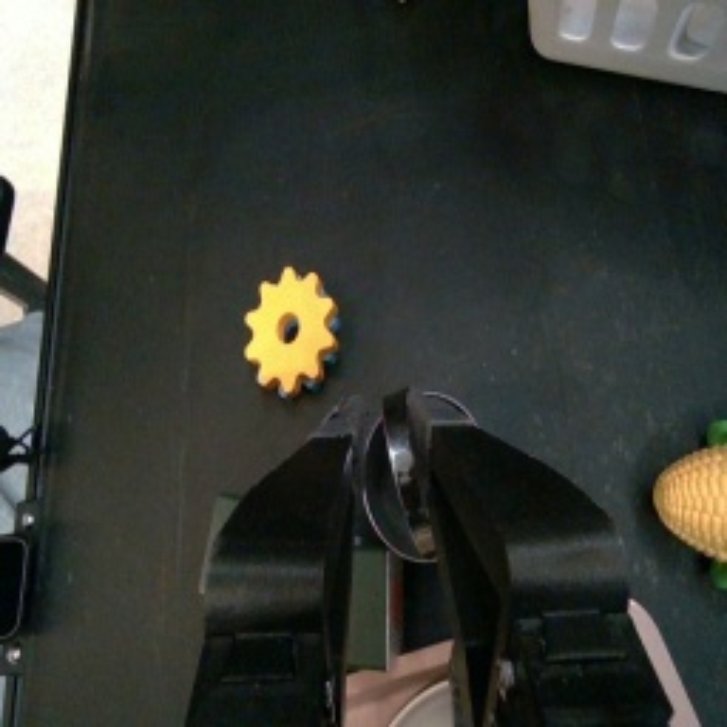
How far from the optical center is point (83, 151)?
33.1 cm

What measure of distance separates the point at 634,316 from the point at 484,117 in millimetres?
115

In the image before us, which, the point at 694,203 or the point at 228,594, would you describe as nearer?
the point at 228,594

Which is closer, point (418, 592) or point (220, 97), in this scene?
point (418, 592)

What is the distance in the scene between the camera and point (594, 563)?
71 mm

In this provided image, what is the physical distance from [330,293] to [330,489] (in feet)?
0.558

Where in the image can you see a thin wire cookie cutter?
(396, 427)

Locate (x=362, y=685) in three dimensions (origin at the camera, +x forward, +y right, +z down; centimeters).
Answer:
(20.0, -0.2, 11.0)

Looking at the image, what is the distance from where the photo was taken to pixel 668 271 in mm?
211

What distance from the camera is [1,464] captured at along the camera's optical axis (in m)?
0.275

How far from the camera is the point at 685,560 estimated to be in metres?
0.184

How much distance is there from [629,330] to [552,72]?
120 mm

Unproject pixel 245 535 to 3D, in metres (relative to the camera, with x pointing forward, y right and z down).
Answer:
(0.077, -0.021, 0.022)

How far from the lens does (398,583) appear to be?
7.88 inches

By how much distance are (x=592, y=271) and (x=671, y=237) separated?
0.126 feet

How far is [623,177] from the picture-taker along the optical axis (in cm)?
22.6

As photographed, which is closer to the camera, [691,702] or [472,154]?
[691,702]

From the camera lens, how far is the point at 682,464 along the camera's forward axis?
0.576 ft
